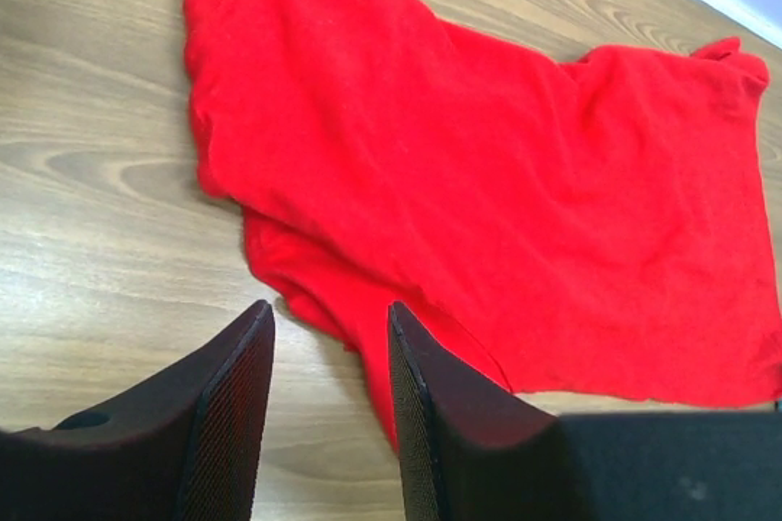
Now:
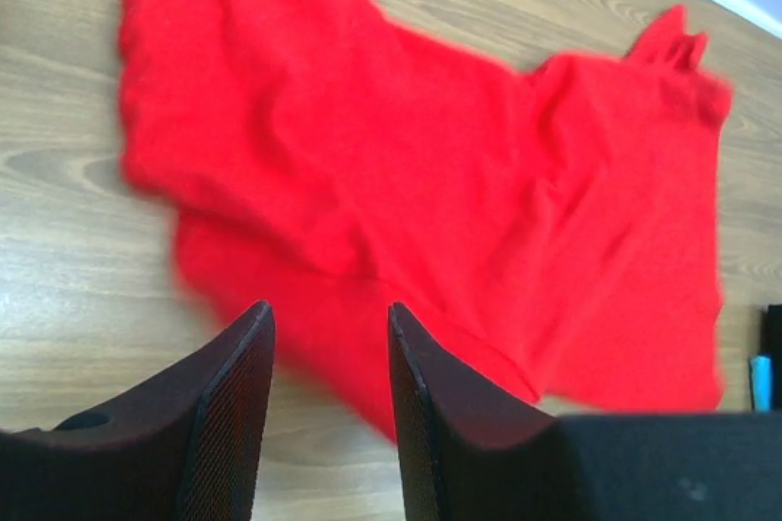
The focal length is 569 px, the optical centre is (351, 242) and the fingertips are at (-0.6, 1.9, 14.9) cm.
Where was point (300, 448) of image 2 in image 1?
[318, 460]
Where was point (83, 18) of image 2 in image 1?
[128, 24]
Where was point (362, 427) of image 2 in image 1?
[382, 442]
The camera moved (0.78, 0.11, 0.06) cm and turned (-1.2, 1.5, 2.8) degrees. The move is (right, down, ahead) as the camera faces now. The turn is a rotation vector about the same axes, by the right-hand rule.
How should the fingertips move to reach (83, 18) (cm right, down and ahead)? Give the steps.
Same point in image 1: (128, 24)
Lens distortion: small
Corrected for the turn = (128, 24) rotated by (1.2, -1.5, -2.8) degrees = (98, 20)
Parallax in x = 98 - 83 = 15 px
Pixels from centre = 98 - 351 = -253 px
Depth = (focal length × move right - pixels from centre × move ahead) / parallax = (569 × 0.78 - (-253) × 0.06) / 15 = (443.82 - (-15.18)) / 15 = 459 / 15 = 30.6 cm
Right of the camera ≈ -14.6 cm
Down from the camera ≈ -12.2 cm
From the fingertips = (right, down, depth) - fingertips = (-14.6, -12.2, 30.6) - (-0.6, 1.9, 14.9) = (-14.0, -14.1, 15.7) cm
Would closing now pinch that exact spot? no
